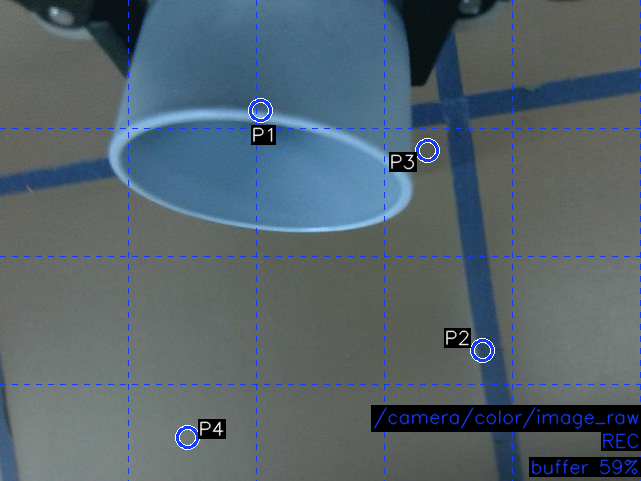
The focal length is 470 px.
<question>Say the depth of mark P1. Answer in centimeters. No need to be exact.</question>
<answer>That's 10 cm.</answer>
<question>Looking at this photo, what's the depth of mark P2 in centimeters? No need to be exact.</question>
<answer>I'd say 20 cm.</answer>
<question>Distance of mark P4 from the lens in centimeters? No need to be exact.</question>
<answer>Roughly 22 cm.</answer>
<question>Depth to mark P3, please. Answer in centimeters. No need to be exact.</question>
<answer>It's roughly 20 cm from the lens.</answer>
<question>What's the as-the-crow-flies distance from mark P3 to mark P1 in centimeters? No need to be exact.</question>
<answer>It's about 12 cm.</answer>
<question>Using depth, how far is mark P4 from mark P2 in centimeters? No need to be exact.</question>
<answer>Around 14 cm, point to point.</answer>
